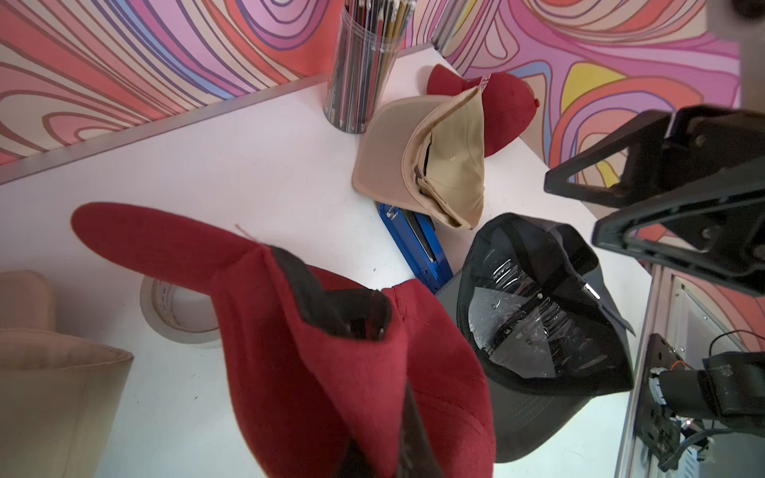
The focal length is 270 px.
width of the tan cap at (418, 170)?
[A] 21 cm
[B] 3 cm
[C] 6 cm
[D] 11 cm
[A]
At what distance from the camera does the tape roll at (179, 312) appear?
[A] 53 cm
[B] 27 cm
[B]
